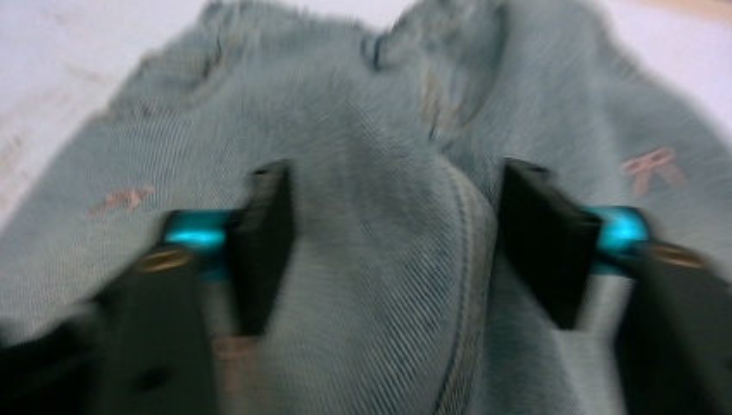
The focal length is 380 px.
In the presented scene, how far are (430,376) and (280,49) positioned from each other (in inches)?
5.92

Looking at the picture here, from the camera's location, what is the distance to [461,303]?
106mm

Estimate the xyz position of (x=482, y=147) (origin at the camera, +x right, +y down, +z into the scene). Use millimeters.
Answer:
(45, -23, 144)

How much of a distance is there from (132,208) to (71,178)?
1.34 inches

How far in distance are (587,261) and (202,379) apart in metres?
0.076

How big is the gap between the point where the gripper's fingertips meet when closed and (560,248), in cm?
4.5

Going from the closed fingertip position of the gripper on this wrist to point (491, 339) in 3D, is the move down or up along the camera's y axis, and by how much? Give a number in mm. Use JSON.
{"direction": "down", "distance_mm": 34}

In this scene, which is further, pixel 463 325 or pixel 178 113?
pixel 178 113

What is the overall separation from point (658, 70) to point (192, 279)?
0.976ft

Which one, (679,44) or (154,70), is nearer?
(154,70)

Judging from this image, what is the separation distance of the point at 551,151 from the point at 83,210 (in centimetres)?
19.2

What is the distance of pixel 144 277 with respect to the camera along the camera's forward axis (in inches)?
2.55

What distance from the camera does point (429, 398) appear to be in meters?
0.102

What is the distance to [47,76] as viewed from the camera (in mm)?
228

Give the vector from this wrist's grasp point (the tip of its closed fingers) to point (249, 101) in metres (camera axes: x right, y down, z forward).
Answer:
(-0.060, -0.053, 0.053)

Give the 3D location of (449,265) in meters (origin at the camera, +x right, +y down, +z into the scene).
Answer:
(0.025, 0.017, 0.110)

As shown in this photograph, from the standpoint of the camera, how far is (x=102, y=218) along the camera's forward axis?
154 mm

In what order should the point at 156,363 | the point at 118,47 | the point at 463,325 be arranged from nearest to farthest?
the point at 156,363, the point at 463,325, the point at 118,47

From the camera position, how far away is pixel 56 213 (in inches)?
6.07

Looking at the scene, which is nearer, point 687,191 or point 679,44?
point 687,191

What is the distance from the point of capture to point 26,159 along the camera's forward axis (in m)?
0.196

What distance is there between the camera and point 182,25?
0.257 m

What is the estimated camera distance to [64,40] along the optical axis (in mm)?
247

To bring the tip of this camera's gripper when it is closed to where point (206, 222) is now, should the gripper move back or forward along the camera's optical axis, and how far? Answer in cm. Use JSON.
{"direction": "back", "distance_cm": 2.8}

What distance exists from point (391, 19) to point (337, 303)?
0.712 ft

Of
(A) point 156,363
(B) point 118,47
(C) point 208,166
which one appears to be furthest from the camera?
(B) point 118,47

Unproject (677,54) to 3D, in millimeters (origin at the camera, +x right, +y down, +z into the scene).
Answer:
(208, -102, 249)
